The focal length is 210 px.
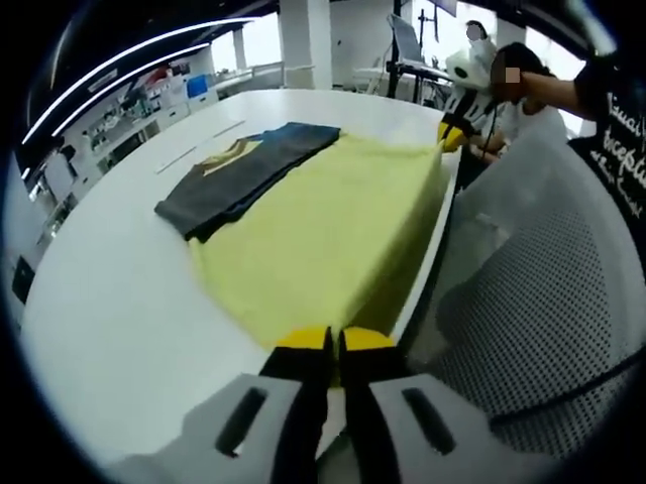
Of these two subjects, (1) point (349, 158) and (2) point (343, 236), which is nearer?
(2) point (343, 236)

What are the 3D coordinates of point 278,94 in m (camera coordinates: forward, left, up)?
(0.768, 0.241, 0.645)

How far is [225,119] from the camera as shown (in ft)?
1.909

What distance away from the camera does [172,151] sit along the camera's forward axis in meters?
0.462

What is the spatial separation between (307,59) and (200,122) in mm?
3767

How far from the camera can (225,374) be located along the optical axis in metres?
0.131

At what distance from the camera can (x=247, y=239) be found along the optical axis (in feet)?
0.726

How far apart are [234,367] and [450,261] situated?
22.0cm

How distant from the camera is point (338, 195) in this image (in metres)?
0.264

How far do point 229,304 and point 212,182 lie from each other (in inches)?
8.77

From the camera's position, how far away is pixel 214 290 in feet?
0.596

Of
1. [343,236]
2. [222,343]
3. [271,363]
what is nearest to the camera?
[271,363]

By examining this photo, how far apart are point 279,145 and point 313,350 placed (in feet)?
1.198

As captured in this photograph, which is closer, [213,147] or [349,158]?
[349,158]

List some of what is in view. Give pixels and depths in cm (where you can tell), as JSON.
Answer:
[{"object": "grey mesh chair", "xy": [526, 303]}, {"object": "pale yellow garment", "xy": [323, 227], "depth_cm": 22.5}, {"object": "folded dark grey garment", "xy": [252, 166], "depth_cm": 31.8}, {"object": "white table", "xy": [121, 303]}]

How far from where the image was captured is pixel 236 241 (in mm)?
220

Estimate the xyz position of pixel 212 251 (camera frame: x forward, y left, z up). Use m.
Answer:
(0.214, 0.136, -0.014)

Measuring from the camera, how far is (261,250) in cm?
21.0
